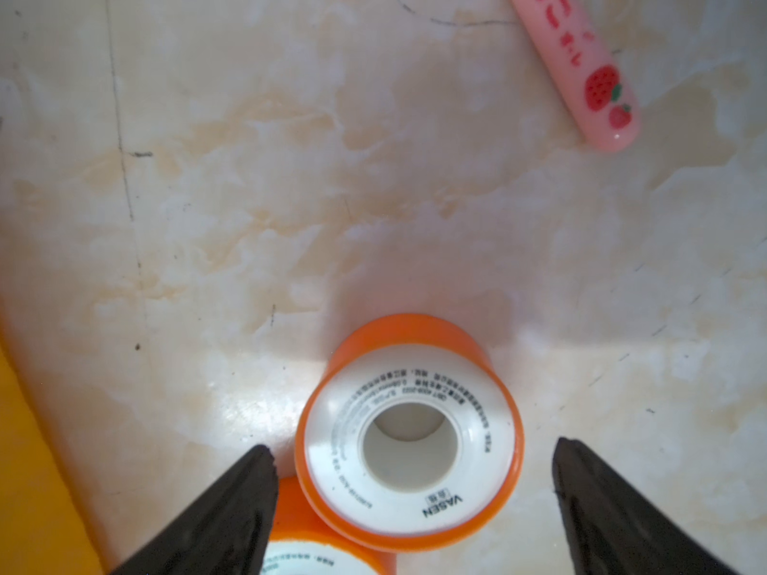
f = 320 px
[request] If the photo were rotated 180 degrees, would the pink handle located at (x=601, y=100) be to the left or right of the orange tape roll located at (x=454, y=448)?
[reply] left
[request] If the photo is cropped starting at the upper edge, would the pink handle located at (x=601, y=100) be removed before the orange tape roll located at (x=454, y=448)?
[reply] yes
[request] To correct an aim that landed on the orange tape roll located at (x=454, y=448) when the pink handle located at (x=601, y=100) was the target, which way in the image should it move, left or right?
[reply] right
